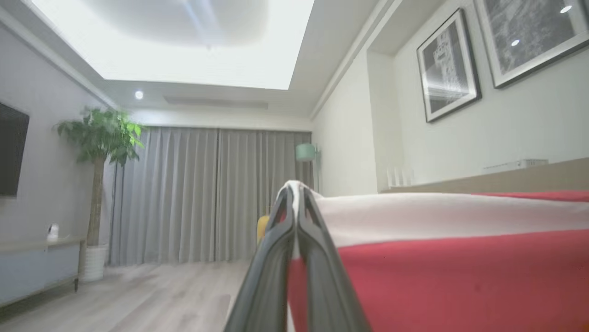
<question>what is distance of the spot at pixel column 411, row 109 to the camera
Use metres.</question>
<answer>That's 1.83 m.</answer>
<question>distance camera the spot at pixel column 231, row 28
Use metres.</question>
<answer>Maybe 2.08 m.</answer>
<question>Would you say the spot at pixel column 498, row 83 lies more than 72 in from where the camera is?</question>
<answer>No.</answer>
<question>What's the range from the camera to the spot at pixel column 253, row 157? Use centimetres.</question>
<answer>Its depth is about 364 cm.</answer>
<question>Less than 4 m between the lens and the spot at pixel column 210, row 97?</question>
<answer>Yes.</answer>
